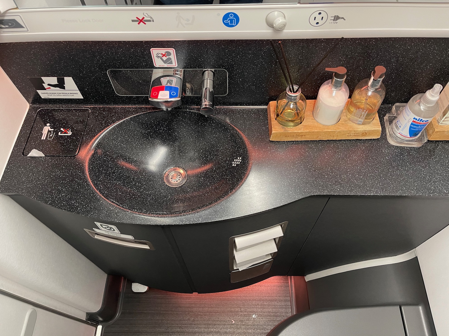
lens-to-paper towel dispenser distance (m) ... 1.087
the bathroom sink basin distance to camera (m) ... 1.097
lens-to-pixel 183,16 distance (m) ... 0.926
the clear plastic bottle holder depth (m) ... 1.021
pixel 447,110 depth value (m) ... 0.972
